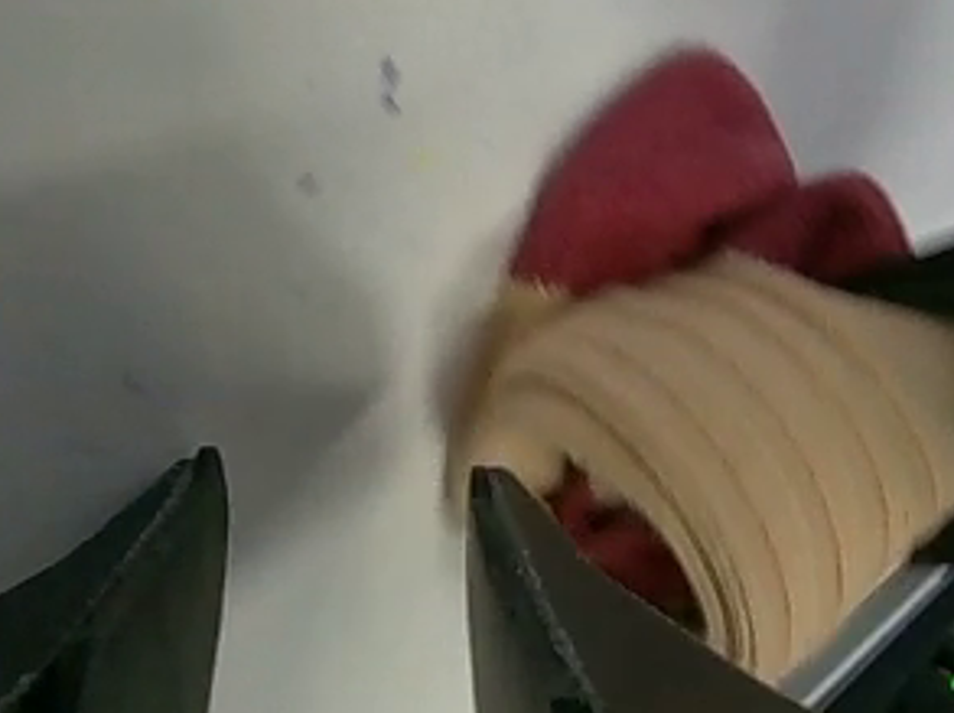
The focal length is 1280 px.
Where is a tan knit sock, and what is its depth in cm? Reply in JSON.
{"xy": [796, 428], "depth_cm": 15.6}
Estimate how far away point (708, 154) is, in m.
0.190
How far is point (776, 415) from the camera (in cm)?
15.7
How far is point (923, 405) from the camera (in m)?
0.164
